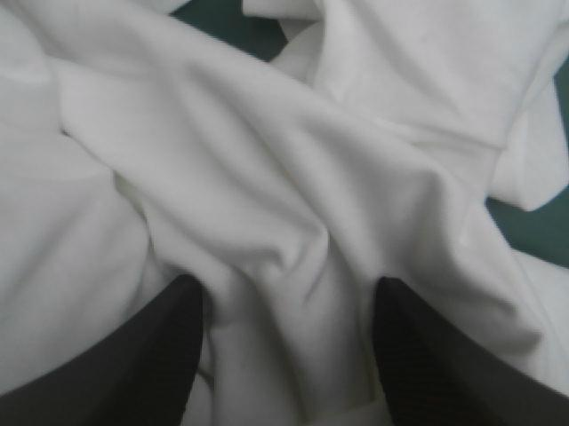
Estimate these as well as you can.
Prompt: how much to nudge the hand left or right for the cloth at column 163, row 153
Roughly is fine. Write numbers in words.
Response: three centimetres left

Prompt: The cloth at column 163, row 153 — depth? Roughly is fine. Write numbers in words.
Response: twelve centimetres

